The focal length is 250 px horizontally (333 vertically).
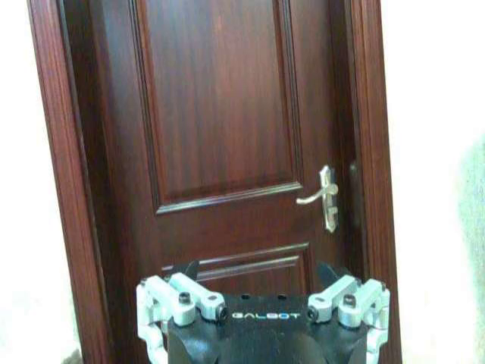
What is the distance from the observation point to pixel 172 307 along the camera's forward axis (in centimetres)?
13.8

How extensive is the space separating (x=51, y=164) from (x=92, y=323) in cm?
32.6

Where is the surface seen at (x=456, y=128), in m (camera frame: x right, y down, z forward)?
(0.532, -0.106, 0.621)

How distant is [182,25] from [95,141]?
1.140 feet

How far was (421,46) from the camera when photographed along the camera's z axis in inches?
24.08

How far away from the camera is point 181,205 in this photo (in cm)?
74.3

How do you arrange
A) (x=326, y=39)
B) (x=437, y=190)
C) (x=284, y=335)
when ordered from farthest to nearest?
(x=326, y=39), (x=437, y=190), (x=284, y=335)

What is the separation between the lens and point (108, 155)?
73.1 cm

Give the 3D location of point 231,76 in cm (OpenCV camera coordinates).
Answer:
(-4.2, -23.7, 72.2)

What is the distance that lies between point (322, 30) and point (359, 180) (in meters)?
0.336

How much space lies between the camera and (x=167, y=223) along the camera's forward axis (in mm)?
746

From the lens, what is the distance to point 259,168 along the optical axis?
73.7cm

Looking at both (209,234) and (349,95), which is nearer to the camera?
(349,95)

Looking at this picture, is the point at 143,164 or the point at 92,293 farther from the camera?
the point at 143,164

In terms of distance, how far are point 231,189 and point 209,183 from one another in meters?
0.065

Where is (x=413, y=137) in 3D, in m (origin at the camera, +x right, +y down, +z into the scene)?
(0.426, -0.089, 0.625)

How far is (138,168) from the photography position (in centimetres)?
73.7

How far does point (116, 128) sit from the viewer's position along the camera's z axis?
729 mm

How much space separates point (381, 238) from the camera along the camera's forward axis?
62.1 cm

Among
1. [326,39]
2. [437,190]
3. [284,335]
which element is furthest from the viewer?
[326,39]

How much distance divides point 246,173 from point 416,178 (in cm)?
44.8

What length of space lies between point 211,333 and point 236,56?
681mm
